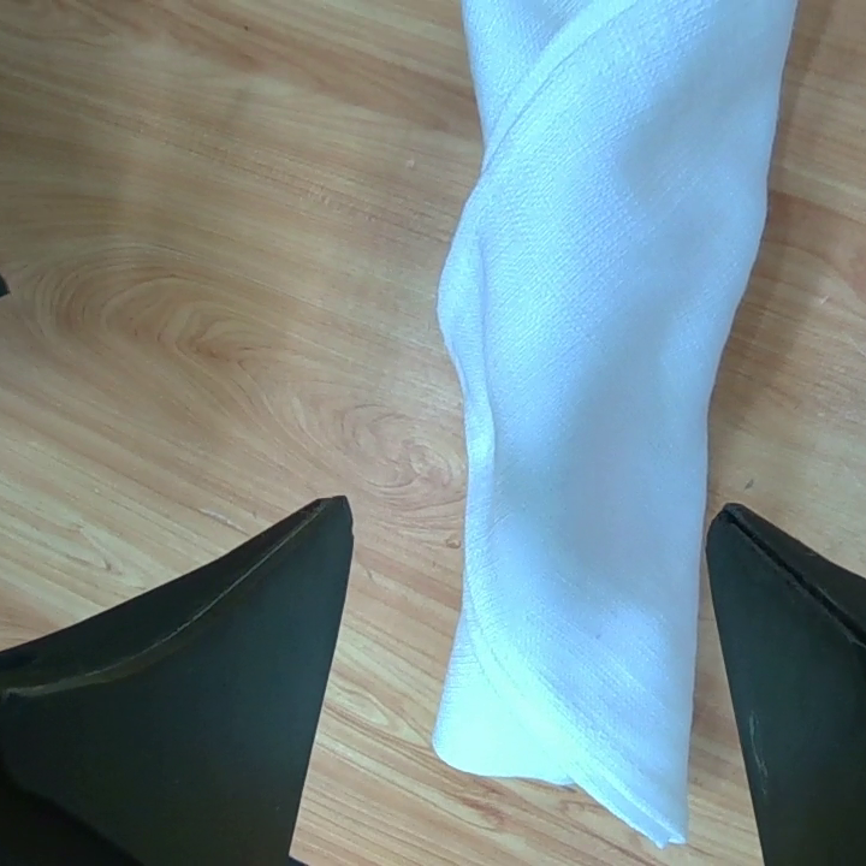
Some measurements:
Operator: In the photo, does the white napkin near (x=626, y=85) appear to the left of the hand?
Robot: No
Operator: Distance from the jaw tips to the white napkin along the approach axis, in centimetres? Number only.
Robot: 6.9
